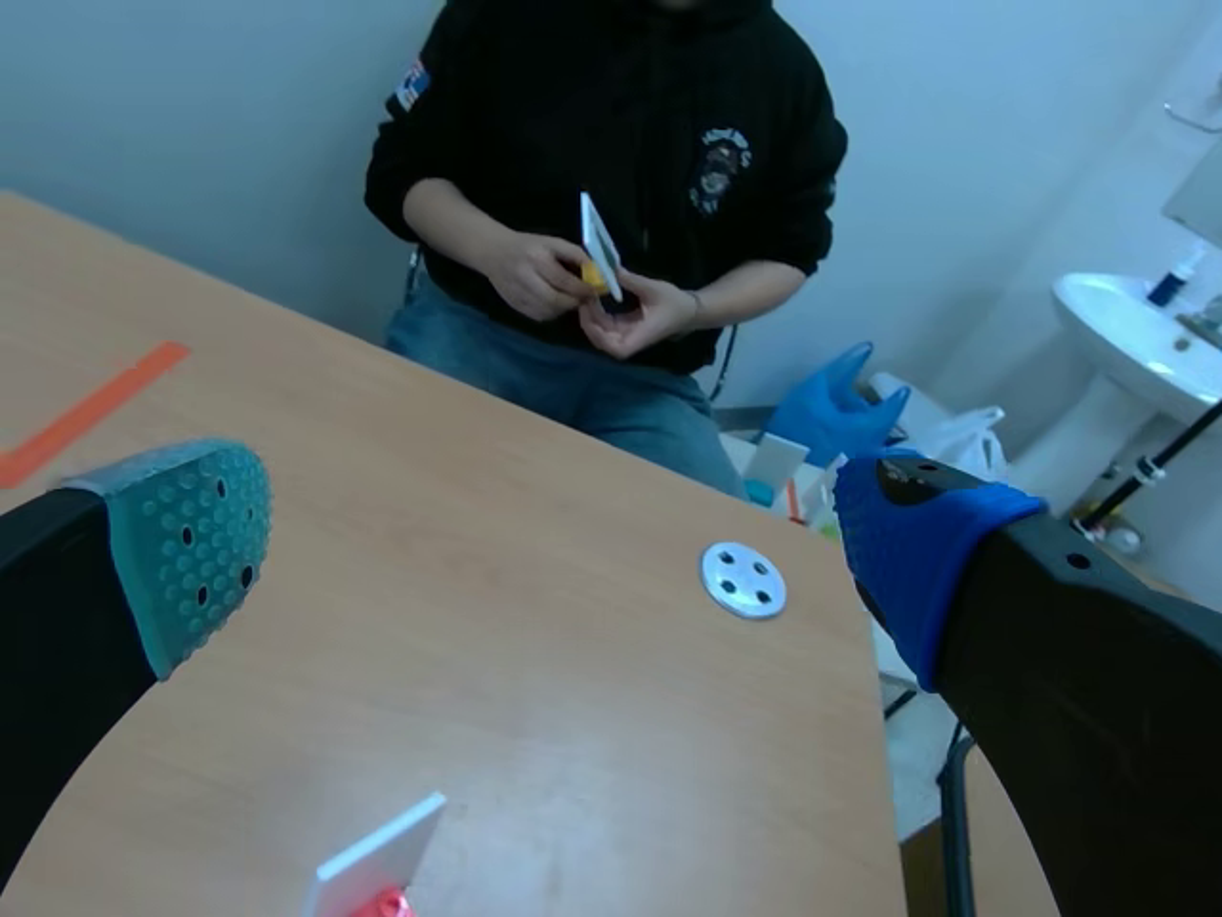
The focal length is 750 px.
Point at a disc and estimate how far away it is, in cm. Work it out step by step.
Position in the image: (743, 579)
Opposite edges: (702, 554), (783, 608)
Size in pixels = √((783 − 702)² + (608 − 554)²) = 97 px
Real size ≈ 7.6 cm
Depth = focal length × real size / size in pixels = 750 × 7.6 / 97 = 58.8 cm
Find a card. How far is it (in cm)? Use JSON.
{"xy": [377, 866], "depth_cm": 29.7}
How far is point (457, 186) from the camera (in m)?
0.903
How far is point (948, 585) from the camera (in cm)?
9.3
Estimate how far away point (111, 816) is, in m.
0.335
